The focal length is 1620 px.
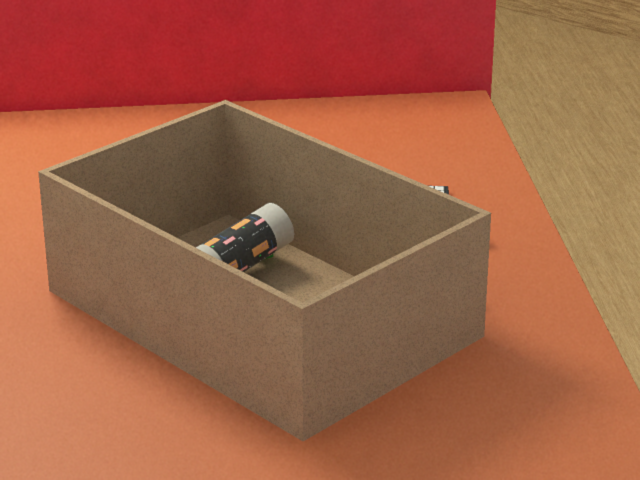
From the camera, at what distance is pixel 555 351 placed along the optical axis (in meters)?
2.522

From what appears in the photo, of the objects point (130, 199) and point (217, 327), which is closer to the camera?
point (217, 327)

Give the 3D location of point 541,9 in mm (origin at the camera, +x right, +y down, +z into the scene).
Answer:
(877, -912, 6427)

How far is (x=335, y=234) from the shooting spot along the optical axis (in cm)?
272.0

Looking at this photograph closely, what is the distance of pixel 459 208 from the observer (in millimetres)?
2485

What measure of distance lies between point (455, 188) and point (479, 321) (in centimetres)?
53.0

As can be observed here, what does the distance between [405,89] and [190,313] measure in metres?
1.141

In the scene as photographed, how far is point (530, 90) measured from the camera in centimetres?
580.6

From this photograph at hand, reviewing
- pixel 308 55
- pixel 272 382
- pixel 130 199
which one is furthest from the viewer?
pixel 308 55

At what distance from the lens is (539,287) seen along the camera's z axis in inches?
106.11

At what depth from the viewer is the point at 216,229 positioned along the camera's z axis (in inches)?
112.93

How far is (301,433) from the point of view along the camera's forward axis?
2.308m

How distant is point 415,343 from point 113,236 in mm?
490

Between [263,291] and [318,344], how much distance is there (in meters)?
0.106

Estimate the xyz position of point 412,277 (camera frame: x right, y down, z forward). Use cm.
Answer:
(13.5, 5.5, 236.6)

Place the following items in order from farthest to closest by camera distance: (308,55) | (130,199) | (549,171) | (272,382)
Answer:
(549,171)
(308,55)
(130,199)
(272,382)

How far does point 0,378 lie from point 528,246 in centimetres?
94.1

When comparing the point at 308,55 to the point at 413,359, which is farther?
the point at 308,55

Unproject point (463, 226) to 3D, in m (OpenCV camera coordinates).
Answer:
(0.214, -0.020, 2.417)

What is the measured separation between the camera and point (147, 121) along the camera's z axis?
129.18 inches

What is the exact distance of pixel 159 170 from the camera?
2756mm

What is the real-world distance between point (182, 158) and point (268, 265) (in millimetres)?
238
